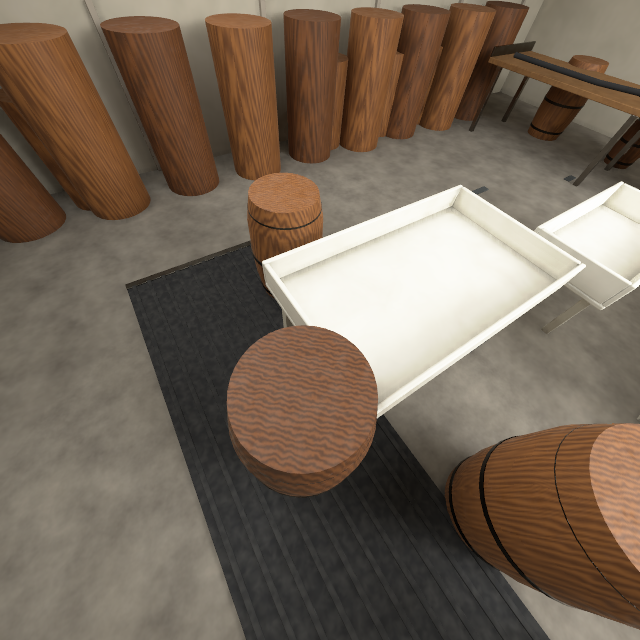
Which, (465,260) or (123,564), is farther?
(465,260)

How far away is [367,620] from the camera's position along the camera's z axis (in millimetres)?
1243

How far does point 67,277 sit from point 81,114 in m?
1.257

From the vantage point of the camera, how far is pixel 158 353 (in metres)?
1.901

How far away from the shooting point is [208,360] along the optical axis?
1905 mm

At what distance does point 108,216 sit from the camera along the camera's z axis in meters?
2.658

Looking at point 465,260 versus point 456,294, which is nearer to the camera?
point 456,294

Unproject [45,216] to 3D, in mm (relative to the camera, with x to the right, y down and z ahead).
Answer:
(-2484, -937, 2455)

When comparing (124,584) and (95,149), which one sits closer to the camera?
(124,584)

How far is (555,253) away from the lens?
64.81 inches

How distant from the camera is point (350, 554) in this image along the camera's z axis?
136.8 centimetres

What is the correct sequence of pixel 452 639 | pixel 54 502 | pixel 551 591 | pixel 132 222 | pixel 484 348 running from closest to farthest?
pixel 551 591, pixel 452 639, pixel 54 502, pixel 484 348, pixel 132 222

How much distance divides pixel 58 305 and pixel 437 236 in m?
2.897

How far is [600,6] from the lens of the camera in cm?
403.9

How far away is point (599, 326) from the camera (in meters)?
2.285

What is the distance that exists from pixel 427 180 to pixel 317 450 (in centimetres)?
367.4

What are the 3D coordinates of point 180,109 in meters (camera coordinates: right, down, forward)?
(-1.223, -1.845, 2.377)

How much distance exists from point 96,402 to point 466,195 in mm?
2865

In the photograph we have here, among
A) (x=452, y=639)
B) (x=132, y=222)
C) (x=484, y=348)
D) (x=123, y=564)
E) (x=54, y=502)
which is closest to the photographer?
(x=452, y=639)

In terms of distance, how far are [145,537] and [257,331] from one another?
1290 millimetres

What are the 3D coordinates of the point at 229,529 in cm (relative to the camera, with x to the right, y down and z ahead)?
(-46.6, 107.9, 139.6)

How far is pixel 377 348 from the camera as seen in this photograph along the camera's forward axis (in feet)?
4.489

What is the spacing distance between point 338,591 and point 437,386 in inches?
49.92
